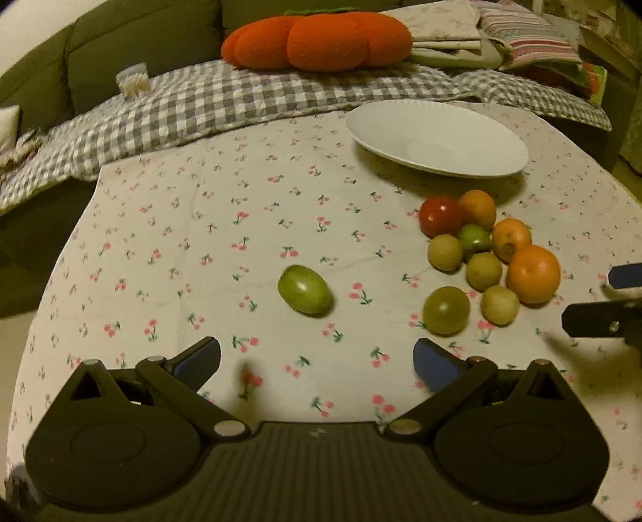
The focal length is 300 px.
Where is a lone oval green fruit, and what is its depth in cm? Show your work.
Pixel: (305, 289)
Edges: (290, 307), (321, 276)
Size in pixels = √((321 − 290)² + (307 − 276)²) = 44 px
Physical size ≈ 2.7 cm
Depth = focal length × physical size ÷ size in pixels = 300 × 2.7 ÷ 44 = 18.4 cm
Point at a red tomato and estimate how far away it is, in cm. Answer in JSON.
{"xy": [440, 215], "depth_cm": 21.1}
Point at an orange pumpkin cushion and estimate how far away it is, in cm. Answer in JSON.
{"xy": [321, 37], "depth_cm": 35.0}
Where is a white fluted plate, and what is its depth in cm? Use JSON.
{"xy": [437, 136], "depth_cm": 33.5}
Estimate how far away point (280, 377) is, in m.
0.165
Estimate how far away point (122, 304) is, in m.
0.206
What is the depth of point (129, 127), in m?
0.368
